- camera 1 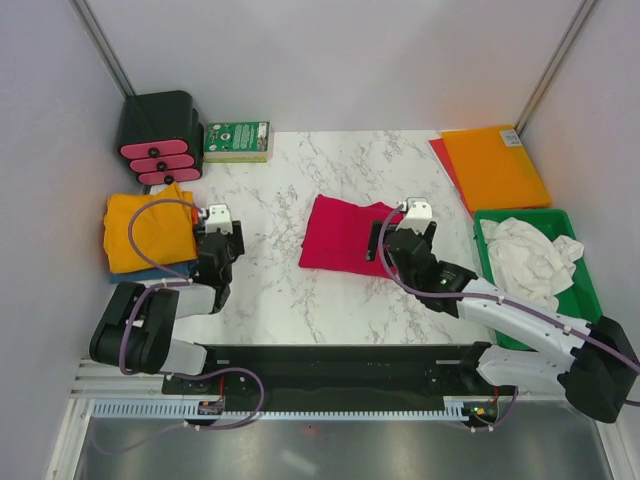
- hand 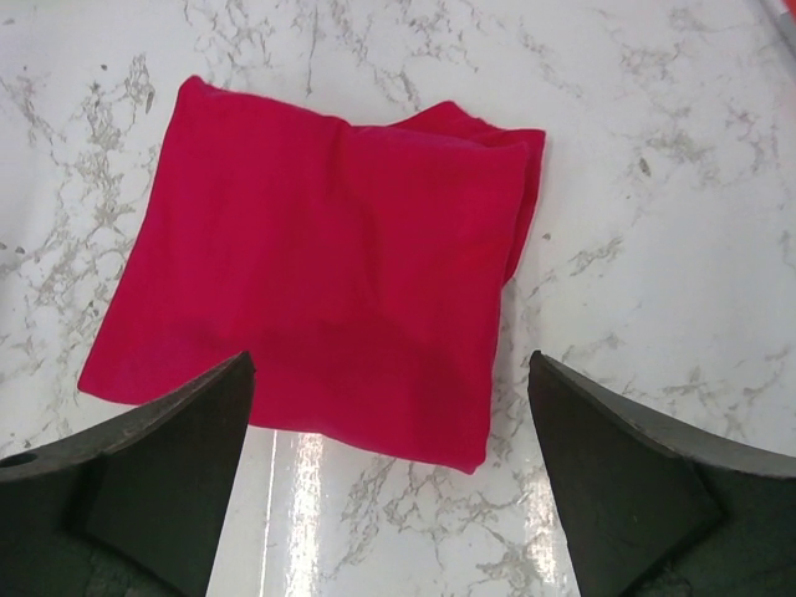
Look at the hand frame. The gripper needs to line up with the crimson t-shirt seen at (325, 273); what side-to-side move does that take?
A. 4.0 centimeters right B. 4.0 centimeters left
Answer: B. 4.0 centimeters left
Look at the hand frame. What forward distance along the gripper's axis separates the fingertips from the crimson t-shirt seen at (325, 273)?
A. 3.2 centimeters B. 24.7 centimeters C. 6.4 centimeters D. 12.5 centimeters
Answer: D. 12.5 centimeters
